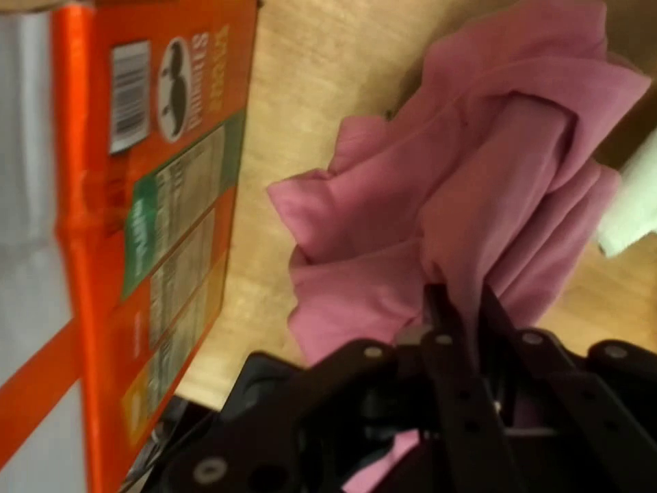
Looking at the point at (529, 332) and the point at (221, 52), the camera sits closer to the point at (529, 332).
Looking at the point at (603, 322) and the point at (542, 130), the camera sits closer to the point at (542, 130).
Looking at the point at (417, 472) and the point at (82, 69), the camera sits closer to the point at (417, 472).
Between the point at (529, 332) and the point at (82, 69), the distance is 13 cm.
